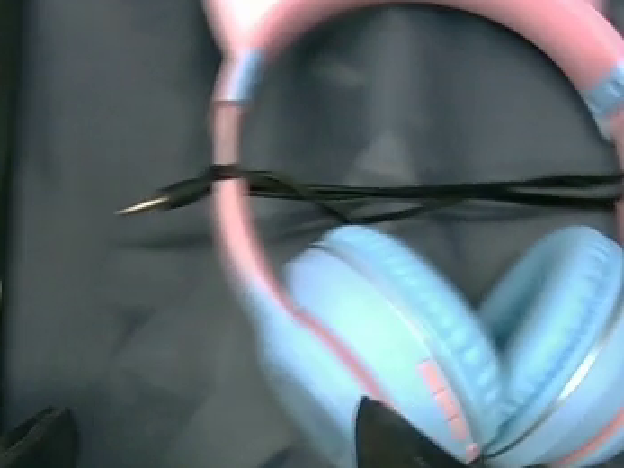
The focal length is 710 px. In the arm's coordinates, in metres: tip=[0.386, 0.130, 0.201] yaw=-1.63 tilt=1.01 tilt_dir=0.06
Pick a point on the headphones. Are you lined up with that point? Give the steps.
Headphones: at (549, 375)
Spot straight below the gripper: (303, 417)
Gap right in the image ~ 0.086 m
Gap up in the image ~ 0.012 m
Image right, in the arm's axes = (cos(yaw), sin(yaw)) = (cos(-1.63), sin(-1.63)) = (-0.059, -0.998)
Image up, in the arm's axes = (-sin(yaw), cos(yaw)) = (0.998, -0.059)
Move = gap right * image right + gap up * image up = 0.086 * (-0.059, -0.998) + 0.012 * (0.998, -0.059) = (0.007, -0.087) m
Goal = tip + move = (0.386, 0.130) + (0.007, -0.087) = (0.393, 0.043) m
Distance to move = sqrt(0.007**2 + (-0.087)**2) = 0.087 m
Lined up (within 0.02 m)? 0.087 >= 0.02, so no
